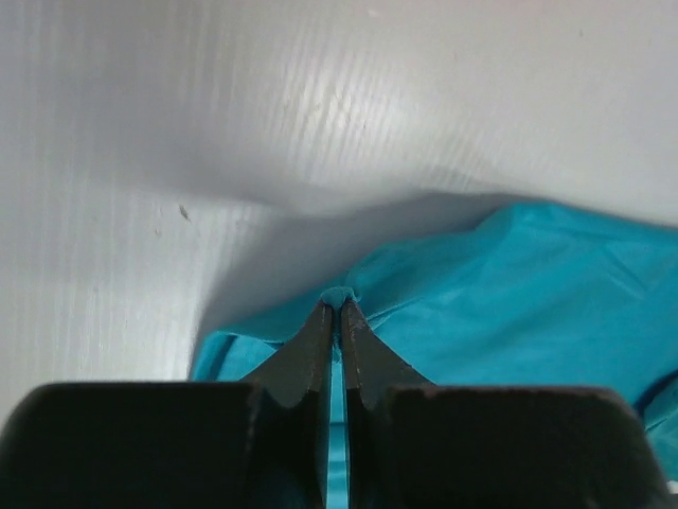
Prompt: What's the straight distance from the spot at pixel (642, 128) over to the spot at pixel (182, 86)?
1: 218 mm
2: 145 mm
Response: 1

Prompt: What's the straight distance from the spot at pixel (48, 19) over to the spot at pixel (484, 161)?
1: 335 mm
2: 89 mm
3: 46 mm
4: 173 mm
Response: 4

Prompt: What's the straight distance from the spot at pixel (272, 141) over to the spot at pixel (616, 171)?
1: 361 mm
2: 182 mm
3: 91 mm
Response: 2

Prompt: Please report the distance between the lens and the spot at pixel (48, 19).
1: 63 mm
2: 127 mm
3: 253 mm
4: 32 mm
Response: 2

